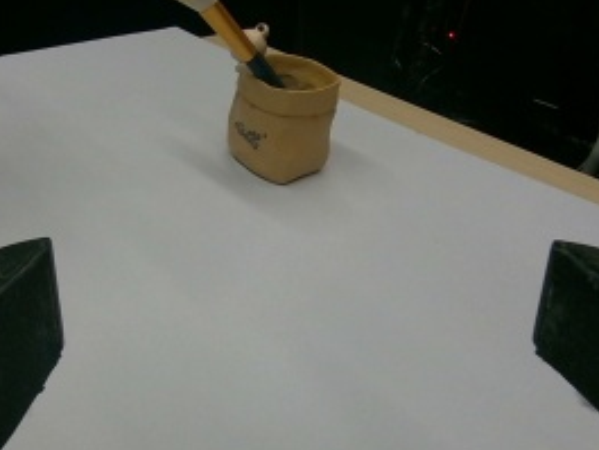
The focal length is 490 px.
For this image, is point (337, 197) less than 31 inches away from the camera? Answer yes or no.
Yes
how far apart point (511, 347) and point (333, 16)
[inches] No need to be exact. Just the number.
57
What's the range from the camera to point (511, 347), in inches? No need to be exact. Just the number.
11
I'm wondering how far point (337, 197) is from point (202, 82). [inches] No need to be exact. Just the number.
10
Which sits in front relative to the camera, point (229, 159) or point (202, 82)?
point (229, 159)
